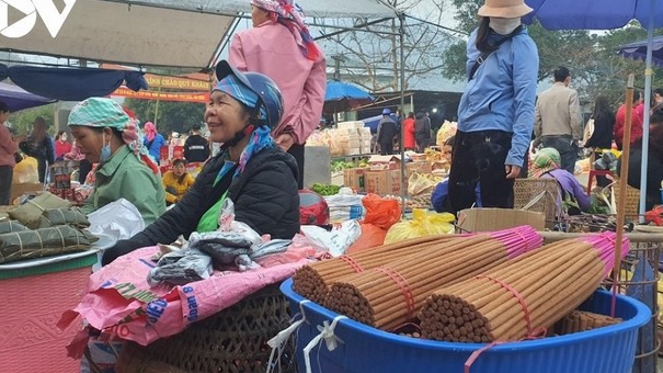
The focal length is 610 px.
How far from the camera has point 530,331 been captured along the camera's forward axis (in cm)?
115

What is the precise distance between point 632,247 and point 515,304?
2.01 meters

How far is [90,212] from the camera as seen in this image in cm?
323

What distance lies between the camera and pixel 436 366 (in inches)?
42.2

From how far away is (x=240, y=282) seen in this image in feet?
5.28

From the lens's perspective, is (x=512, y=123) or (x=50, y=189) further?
(x=50, y=189)

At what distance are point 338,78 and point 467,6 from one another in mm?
11867

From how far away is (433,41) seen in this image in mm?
25761

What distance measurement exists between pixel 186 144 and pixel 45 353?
10.4m

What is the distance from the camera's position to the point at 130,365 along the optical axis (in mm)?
1765

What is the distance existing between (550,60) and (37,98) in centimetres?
2274

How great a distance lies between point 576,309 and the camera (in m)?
1.45

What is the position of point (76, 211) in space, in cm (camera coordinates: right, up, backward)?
(-112, -11, -263)

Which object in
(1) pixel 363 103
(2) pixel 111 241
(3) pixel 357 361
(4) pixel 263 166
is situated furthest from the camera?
(1) pixel 363 103

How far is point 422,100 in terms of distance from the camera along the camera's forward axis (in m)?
26.0

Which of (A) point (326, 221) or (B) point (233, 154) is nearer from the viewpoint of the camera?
(B) point (233, 154)

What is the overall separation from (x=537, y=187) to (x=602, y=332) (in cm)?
360

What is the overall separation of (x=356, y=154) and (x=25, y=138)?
294 inches

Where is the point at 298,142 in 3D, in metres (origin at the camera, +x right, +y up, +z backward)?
(-0.22, 0.29, -4.01)

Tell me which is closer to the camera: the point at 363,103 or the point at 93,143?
the point at 93,143

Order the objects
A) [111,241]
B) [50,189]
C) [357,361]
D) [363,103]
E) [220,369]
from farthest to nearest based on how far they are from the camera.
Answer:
[363,103]
[50,189]
[111,241]
[220,369]
[357,361]

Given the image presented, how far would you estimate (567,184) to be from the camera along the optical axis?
5176mm

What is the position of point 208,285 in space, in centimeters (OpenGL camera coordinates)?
(-32, -26, -157)
